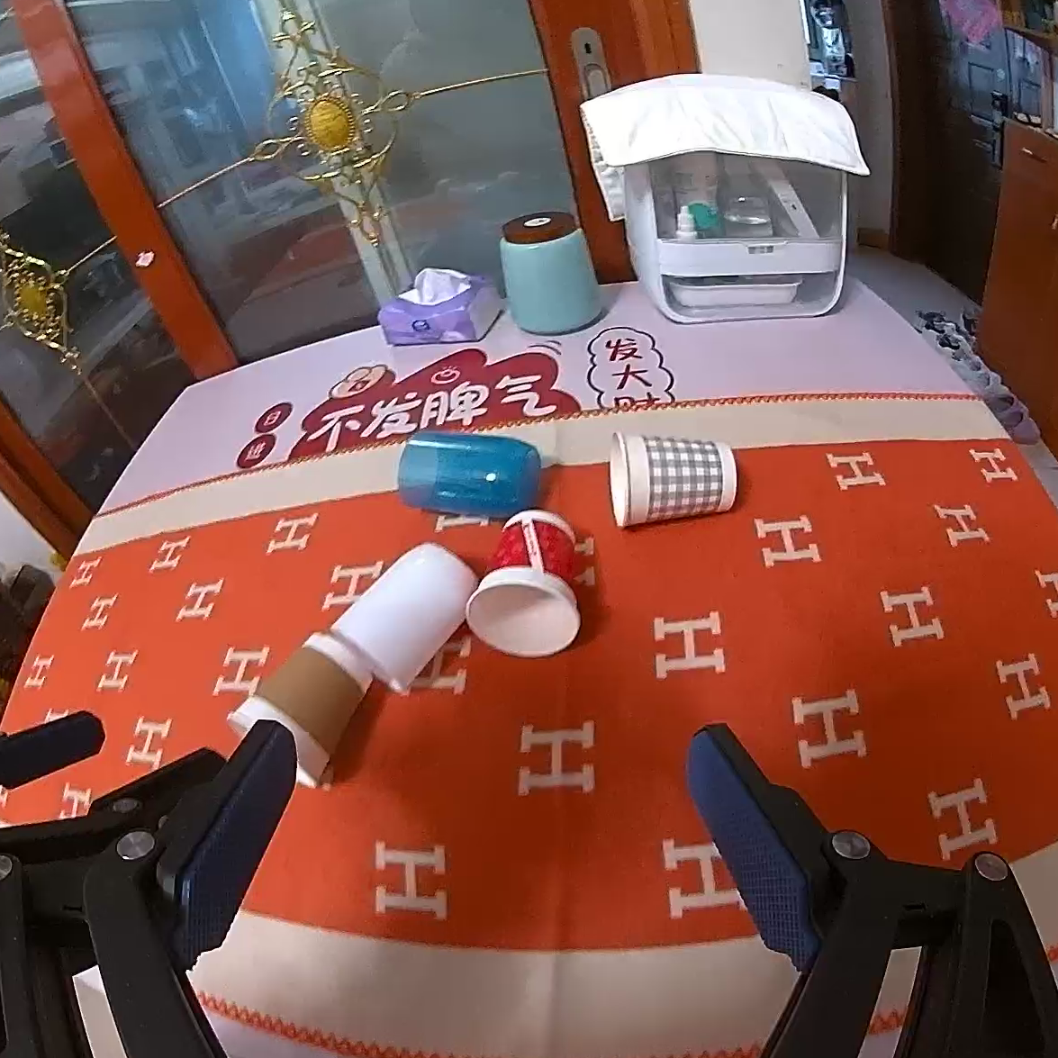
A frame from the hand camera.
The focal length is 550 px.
Q1. In a left-right flipped copy of this picture, which side would the brown-sleeved paper cup @ (311, 690) be on relative to the red cup @ (529, 583), left or right?
A1. right

Q2. If you stood behind the lens, would the grey checked cup @ (671, 478) be on your right compared to the white cup @ (410, 615)?
A2. yes

Q3. Suppose the wrist-camera picture is spun 180 degrees. Of the grey checked cup @ (671, 478) or the brown-sleeved paper cup @ (311, 690), which ends up closer to the image's bottom?
A3. the grey checked cup

Q4. With image rows numbered from the top starting at zero, is the row number of the brown-sleeved paper cup @ (311, 690) larger than that of the blue tumbler @ (468, 474)?
A4. yes

Q5. If the grey checked cup @ (671, 478) stays put and the brown-sleeved paper cup @ (311, 690) is nudged so they touch, which way is the brown-sleeved paper cup @ (311, 690) nudged, left or right, as the camera sees it?
A5. right

